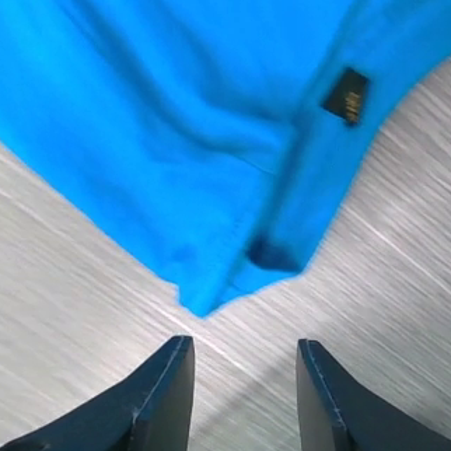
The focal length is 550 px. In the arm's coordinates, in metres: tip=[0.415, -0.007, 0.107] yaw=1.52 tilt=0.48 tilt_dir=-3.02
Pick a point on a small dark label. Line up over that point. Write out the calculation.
Small dark label: at (349, 94)
Spot straight below the gripper: (265, 249)
Gap right in the picture ≈ 0.030 m
Gap up in the picture ≈ 0.062 m
Picture right, in the arm's axes = (cos(yaw), sin(yaw)) = (cos(1.52), sin(1.52)) = (0.051, 0.999)
Picture up, in the arm's axes = (-sin(yaw), cos(yaw)) = (-0.999, 0.051)
Move = gap right * picture right + gap up * picture up = 0.030 * (0.051, 0.999) + 0.062 * (-0.999, 0.051) = (-0.060, 0.033) m
New position = tip + move = (0.415, -0.007) + (-0.060, 0.033) = (0.355, 0.026) m
Length of the move = sqrt((-0.060)^2 + 0.033^2) = 0.068 m
Lined up before the move (within 0.02 m)? 0.068 >= 0.02, so no
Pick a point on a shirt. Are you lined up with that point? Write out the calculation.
Shirt: at (153, 76)
Spot straight below the gripper: (265, 249)
Gap right in the picture ≈ -0.043 m
Gap up in the picture ≈ 0.067 m
Picture right, in the arm's axes = (cos(yaw), sin(yaw)) = (cos(1.52), sin(1.52)) = (0.051, 0.999)
Picture up, in the arm's axes = (-sin(yaw), cos(yaw)) = (-0.999, 0.051)
Move = gap right * picture right + gap up * picture up = -0.043 * (0.051, 0.999) + 0.067 * (-0.999, 0.051) = (-0.069, -0.040) m
New position = tip + move = (0.415, -0.007) + (-0.069, -0.040) = (0.346, -0.047) m
Length of the move = sqrt((-0.069)^2 + (-0.040)^2) = 0.080 m
Lined up (within 0.02 m)? 0.080 >= 0.02, so no
